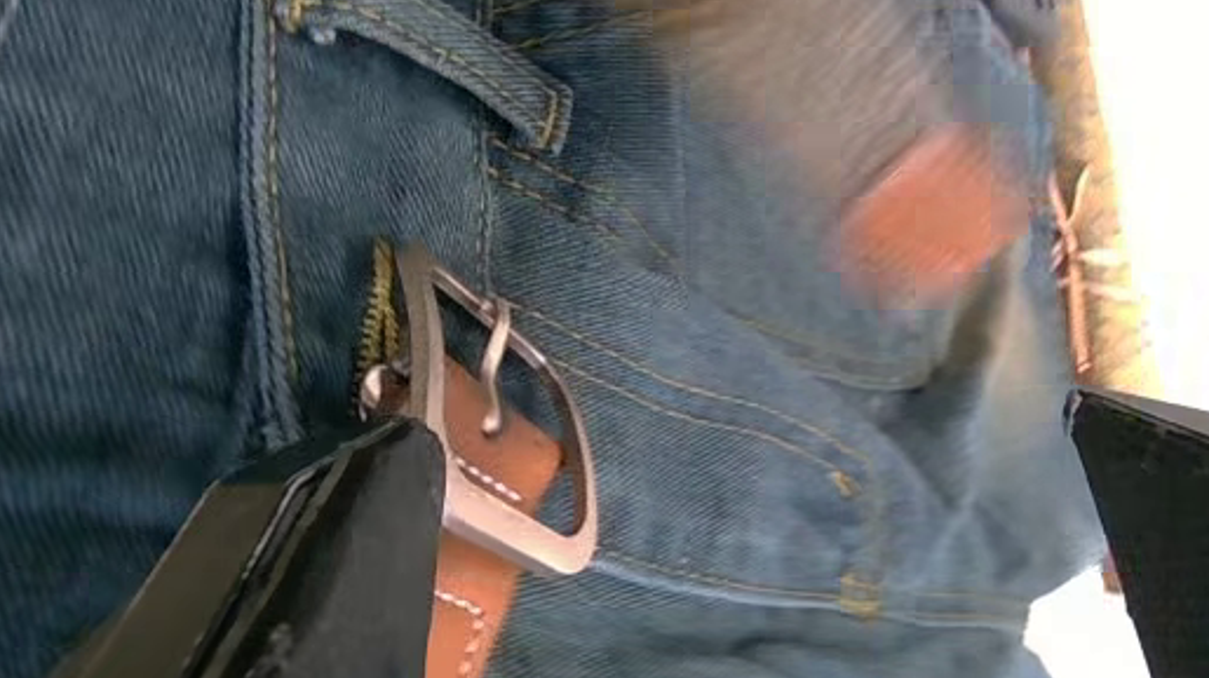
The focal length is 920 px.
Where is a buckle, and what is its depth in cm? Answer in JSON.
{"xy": [404, 385], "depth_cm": 10.7}
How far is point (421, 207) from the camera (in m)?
0.134
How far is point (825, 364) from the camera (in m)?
0.229
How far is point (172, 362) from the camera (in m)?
0.104
